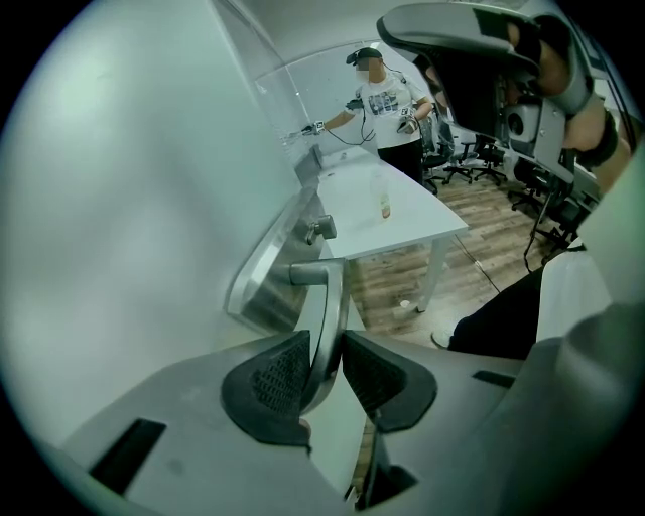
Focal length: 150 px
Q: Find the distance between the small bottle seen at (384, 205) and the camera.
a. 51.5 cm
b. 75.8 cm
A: a
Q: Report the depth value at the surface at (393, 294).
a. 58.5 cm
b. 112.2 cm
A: b
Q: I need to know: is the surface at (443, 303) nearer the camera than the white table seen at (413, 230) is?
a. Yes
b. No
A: b
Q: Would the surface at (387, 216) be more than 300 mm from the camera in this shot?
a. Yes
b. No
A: a
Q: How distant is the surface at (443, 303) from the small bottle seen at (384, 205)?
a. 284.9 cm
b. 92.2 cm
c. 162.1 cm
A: b
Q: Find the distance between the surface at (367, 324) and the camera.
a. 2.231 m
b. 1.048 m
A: b
